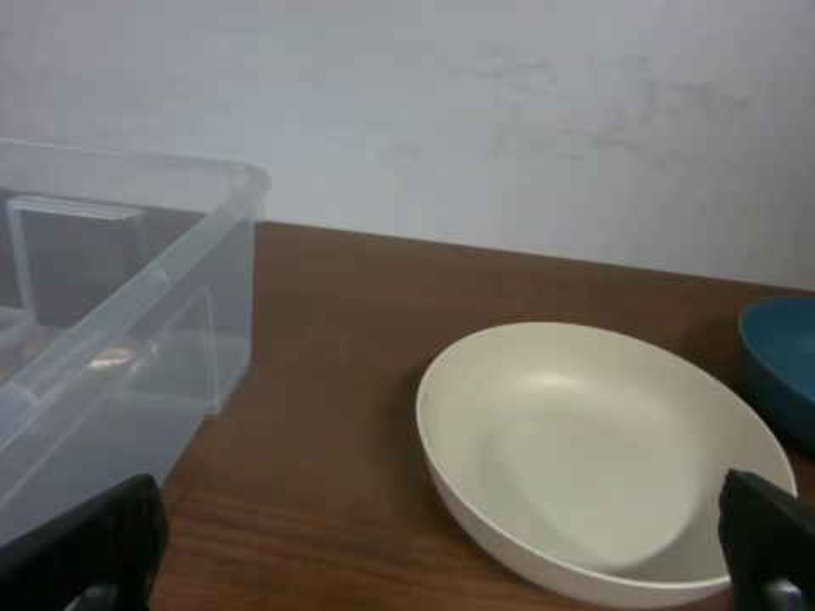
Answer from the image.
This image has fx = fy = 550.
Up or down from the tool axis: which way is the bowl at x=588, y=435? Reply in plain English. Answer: To aim directly at the bowl at x=588, y=435, the end effector must shift, in its own frame, down.
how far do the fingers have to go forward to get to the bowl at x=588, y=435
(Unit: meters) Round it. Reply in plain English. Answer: Along the gripper's pointing direction, the bowl at x=588, y=435 lies ahead of the fingertips by 0.22m.
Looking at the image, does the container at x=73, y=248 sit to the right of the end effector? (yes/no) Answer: no
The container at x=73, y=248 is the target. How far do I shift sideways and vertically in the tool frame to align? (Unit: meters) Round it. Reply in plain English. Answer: To center the container at x=73, y=248 on the tool axis, the gripper moves 0.25m left and 0.05m down.
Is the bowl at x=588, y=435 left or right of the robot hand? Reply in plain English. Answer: To reach the bowl at x=588, y=435, the hand has to go right.
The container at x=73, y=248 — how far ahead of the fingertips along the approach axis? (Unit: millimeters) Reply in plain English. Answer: Measured along the approach axis, the fingertips are short of the container at x=73, y=248 by 292mm.
